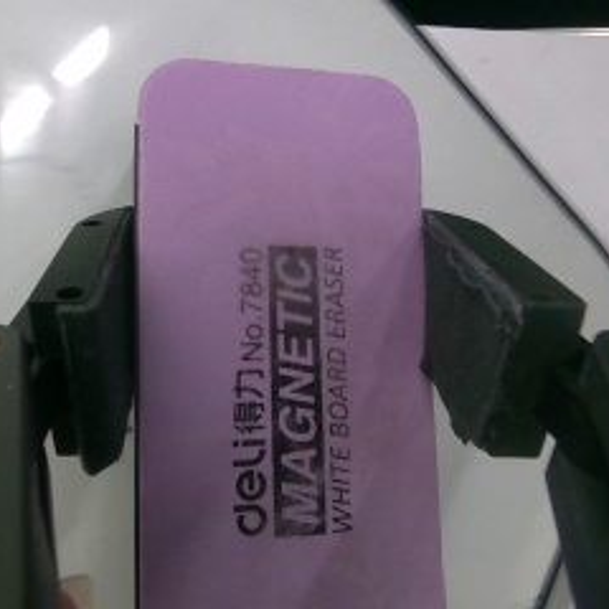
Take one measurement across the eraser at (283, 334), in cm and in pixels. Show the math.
Real size: about 5.3 cm
Edges: (140, 334), (422, 334)
Apparent size = 422 - 140 = 282 px
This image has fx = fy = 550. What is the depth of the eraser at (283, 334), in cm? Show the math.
Distance = focal length * real size / apparent size = 550 * 5.3 / 282 = 10.3 cm
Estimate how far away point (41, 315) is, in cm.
7.9
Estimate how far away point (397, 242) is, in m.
0.10
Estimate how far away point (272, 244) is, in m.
0.10
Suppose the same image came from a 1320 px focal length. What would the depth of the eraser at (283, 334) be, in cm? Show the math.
Distance = focal length * real size / apparent size = 1320 * 5.3 / 282 = 24.8 cm
